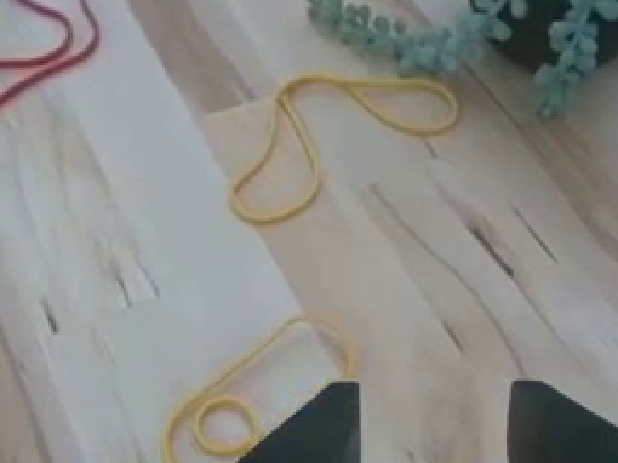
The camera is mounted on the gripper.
Input: Say the depth of pixel (267, 52). Give it in mm. No need to be exact. Answer in JSON.
Output: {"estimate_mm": 372}
Input: Which is the far one, pixel (413, 112) or pixel (195, 427)? Answer in JSON.
Output: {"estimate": "pixel (413, 112)"}
Input: What's the depth to pixel (551, 374)? Give it in mm. No need to be exact. Answer in JSON.
Output: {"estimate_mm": 277}
Input: What distance separates pixel (306, 231) from the camera? Give it in mm. No need to be exact. Answer in JSON.
Output: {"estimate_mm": 310}
Input: Determine the distance from pixel (413, 112) to pixel (195, 427). Give it in mm. No need to be exact. Answer in JSON.
Output: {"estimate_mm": 173}
Input: what is distance of pixel (340, 163) to the camera
Give it in mm. No need to be exact. Answer in JSON.
Output: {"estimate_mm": 333}
